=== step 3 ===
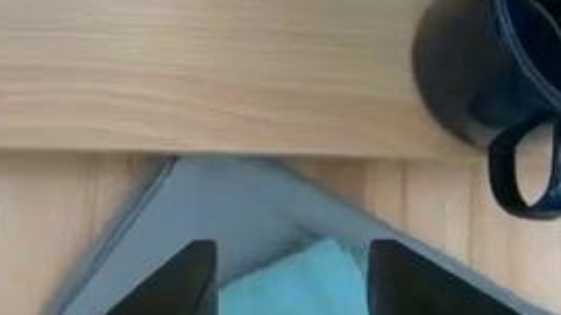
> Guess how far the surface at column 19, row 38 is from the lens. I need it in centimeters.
29.7
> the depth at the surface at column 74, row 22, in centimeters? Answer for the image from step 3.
30.4
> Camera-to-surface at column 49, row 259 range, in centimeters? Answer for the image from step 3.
33.0
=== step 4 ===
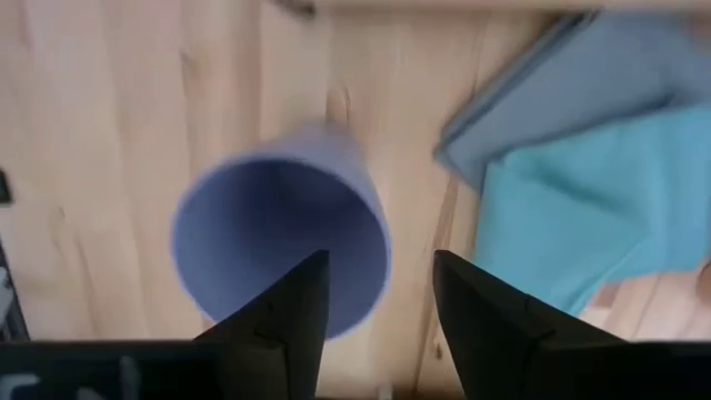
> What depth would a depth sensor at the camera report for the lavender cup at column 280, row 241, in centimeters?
20.8
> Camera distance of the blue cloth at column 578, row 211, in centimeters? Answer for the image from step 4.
22.0
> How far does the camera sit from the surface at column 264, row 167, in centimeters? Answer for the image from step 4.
23.9
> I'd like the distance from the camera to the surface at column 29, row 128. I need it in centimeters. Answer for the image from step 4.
23.8
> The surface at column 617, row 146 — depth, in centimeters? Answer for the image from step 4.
21.6
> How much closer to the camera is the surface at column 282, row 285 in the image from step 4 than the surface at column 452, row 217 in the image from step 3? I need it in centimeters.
30.0
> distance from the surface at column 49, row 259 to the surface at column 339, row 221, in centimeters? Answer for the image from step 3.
14.7
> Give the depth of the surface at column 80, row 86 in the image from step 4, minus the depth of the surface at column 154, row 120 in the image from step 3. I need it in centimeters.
-7.7
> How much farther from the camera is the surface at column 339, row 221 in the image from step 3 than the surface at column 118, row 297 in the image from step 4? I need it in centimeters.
7.0
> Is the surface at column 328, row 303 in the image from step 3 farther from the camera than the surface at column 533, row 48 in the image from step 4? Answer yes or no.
Yes
